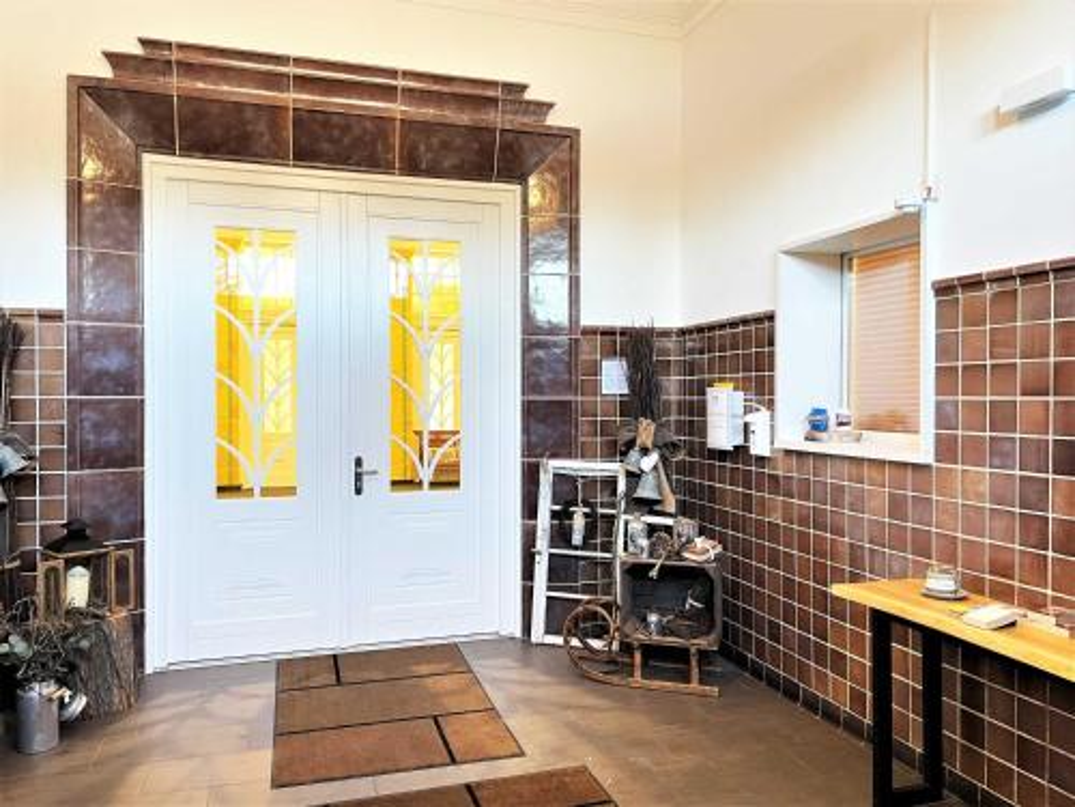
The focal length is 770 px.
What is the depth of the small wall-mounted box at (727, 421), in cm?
366.4
